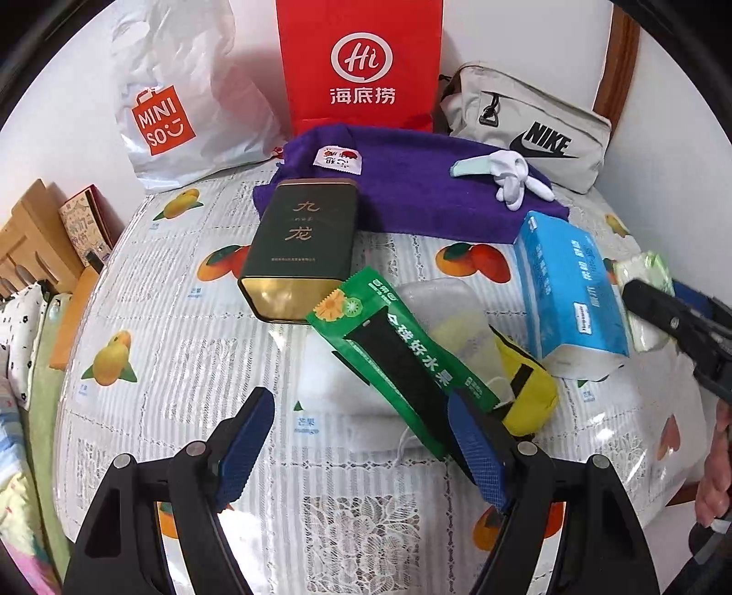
The estimated distance from the knotted white sock near (513, 179) to the dark green tin near (302, 247) is 0.267 metres.
Looking through the camera, the fruit-print tablecloth near (174, 366) is about 0.203 metres away.
The vector from the fruit-print tablecloth near (174, 366) to the yellow pouch near (531, 389) has a length of 0.285 metres.
Measured from the camera, the yellow pouch near (531, 389) is 0.169 metres away.
The z-distance from the camera to the knotted white sock near (513, 179) is 0.273 metres.
The difference in camera distance, the beige Nike bag near (531, 128) minus the green snack pouch near (394, 353), is 0.153 metres.
The distance from the camera to the dark green tin near (302, 247) is 0.185 metres.
Of the spot at pixel (590, 213) and the spot at pixel (232, 513), the lower depth value goes to the spot at pixel (232, 513).
